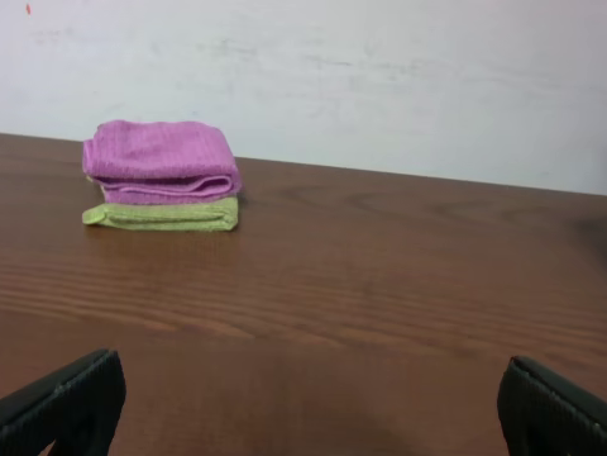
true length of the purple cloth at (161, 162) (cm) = 15
